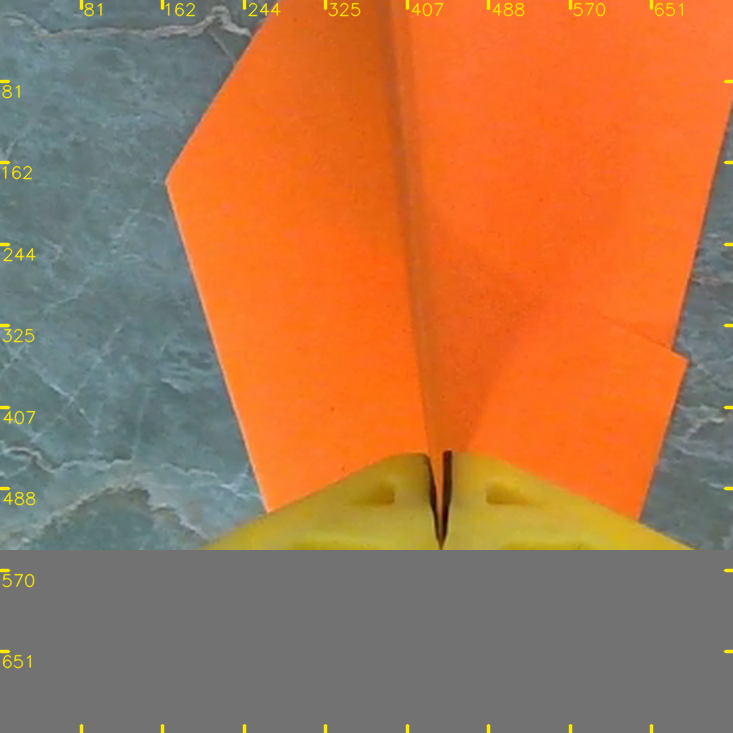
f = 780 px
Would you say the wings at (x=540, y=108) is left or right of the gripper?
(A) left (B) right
B

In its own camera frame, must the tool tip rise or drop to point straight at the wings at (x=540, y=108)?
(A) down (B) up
B

